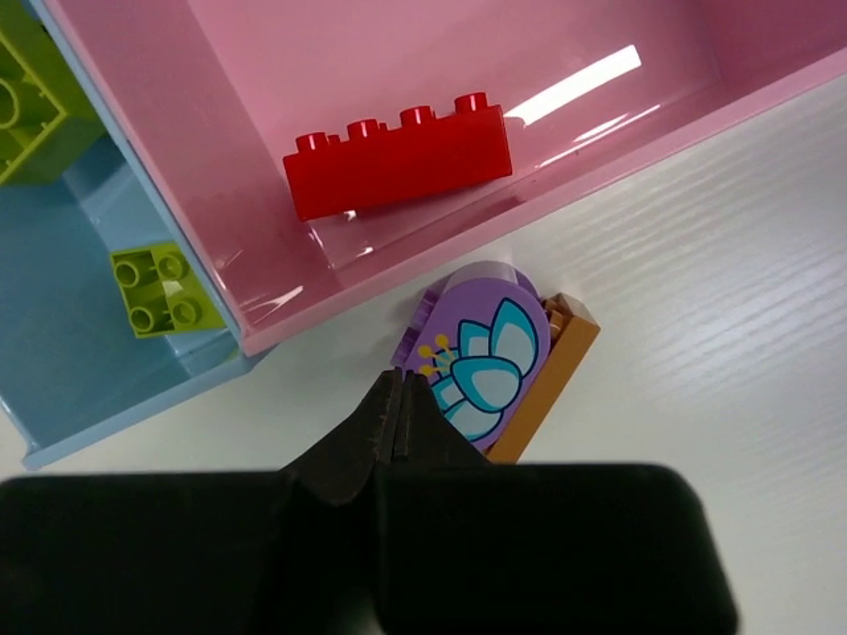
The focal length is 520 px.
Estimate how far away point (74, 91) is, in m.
0.14
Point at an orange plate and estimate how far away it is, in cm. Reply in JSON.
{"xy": [552, 360], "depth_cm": 16.0}
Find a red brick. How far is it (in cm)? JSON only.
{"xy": [397, 166], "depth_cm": 14.5}
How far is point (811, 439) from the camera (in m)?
0.19
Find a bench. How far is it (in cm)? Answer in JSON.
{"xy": [741, 331], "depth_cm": 17.9}
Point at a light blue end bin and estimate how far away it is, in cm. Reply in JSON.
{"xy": [66, 344], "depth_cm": 16.1}
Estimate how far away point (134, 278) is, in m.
0.18
